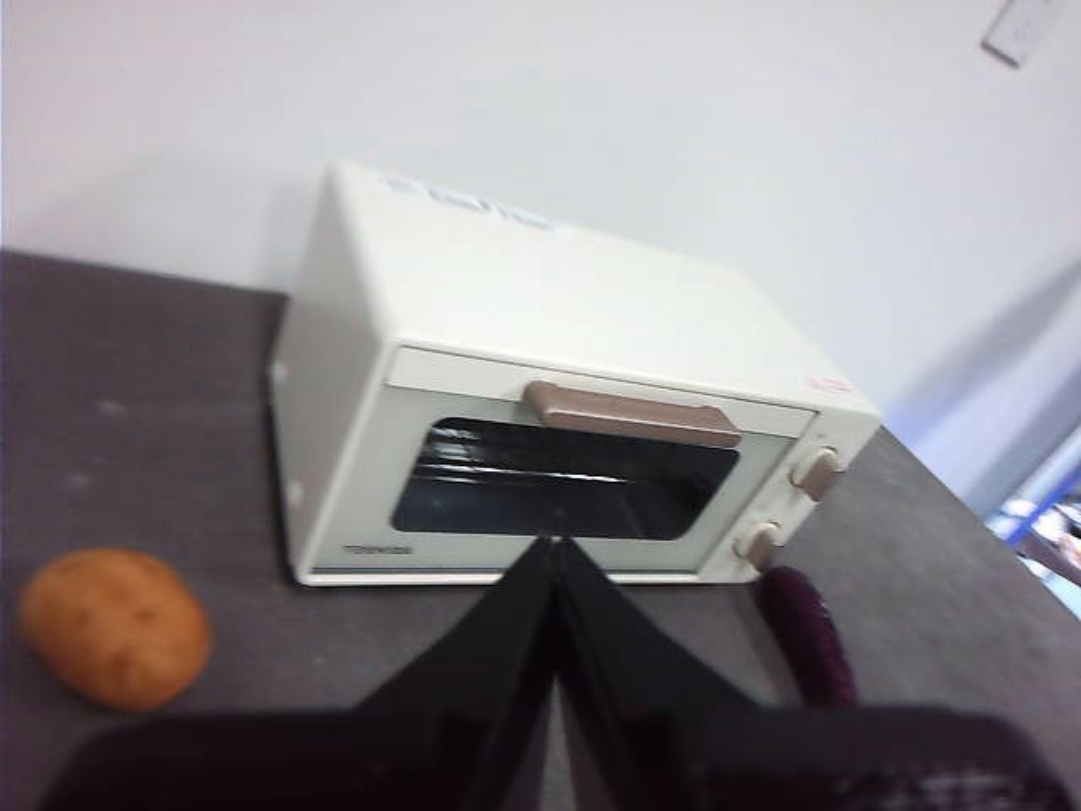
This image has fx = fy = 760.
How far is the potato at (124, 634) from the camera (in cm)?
37.0
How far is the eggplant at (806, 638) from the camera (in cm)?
58.3
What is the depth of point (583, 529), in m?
0.50
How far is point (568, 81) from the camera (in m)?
0.71
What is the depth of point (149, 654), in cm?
35.3
